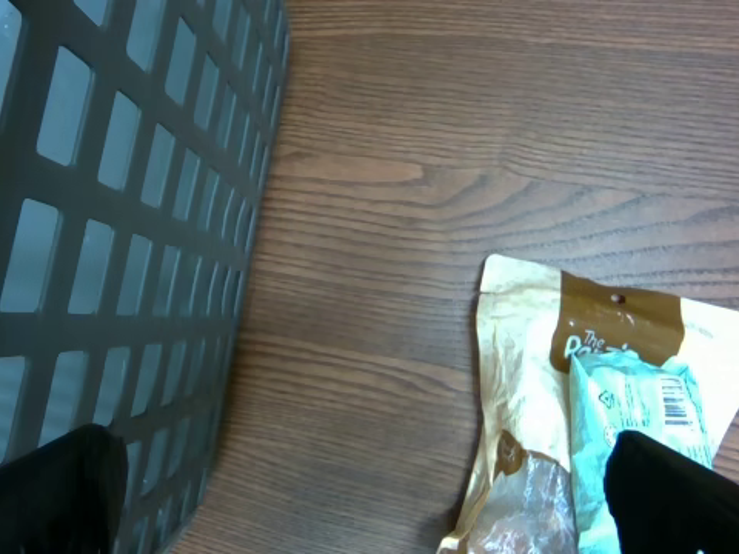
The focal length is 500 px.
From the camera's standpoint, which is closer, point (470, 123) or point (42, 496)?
point (42, 496)

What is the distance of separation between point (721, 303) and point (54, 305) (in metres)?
0.33

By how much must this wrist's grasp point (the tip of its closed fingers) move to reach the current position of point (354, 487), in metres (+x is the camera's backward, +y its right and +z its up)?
(-0.210, -0.005, -0.095)

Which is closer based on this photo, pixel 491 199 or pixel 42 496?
pixel 42 496

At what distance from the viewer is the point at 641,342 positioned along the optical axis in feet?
0.91

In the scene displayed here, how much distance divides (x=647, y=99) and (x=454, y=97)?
0.12 meters

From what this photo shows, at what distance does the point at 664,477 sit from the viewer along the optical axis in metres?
0.08

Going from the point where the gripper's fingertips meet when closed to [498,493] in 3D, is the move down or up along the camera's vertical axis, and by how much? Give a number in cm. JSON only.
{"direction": "down", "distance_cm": 7.8}

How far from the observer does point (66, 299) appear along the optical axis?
0.407ft

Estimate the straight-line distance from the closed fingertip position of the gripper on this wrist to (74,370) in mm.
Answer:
85

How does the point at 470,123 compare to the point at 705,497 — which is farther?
the point at 470,123

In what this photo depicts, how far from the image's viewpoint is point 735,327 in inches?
11.23

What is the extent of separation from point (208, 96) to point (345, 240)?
0.15 m

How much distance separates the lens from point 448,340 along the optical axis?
0.31 meters

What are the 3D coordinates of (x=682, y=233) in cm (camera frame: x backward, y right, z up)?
(-29.6, 18.3, 2.6)

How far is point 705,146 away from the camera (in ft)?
0.98

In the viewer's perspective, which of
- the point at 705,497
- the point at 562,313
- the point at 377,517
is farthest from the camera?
the point at 377,517

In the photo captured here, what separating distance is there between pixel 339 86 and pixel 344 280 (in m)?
0.13

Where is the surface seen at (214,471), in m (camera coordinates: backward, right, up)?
(-0.317, -0.099, -0.125)

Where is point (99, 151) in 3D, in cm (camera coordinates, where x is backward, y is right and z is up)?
(-12.7, -7.0, 3.2)

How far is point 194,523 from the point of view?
315 millimetres

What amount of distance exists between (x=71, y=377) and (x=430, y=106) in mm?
263

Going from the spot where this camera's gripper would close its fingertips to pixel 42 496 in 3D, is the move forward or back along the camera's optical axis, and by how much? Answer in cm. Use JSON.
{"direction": "back", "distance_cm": 2.2}

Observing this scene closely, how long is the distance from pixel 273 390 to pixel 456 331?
121 millimetres

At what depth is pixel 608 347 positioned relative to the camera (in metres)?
0.28

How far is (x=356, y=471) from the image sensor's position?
1.003 ft

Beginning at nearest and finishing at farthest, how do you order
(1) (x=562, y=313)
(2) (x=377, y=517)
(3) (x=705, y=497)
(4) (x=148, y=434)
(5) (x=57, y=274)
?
(3) (x=705, y=497) → (5) (x=57, y=274) → (4) (x=148, y=434) → (1) (x=562, y=313) → (2) (x=377, y=517)
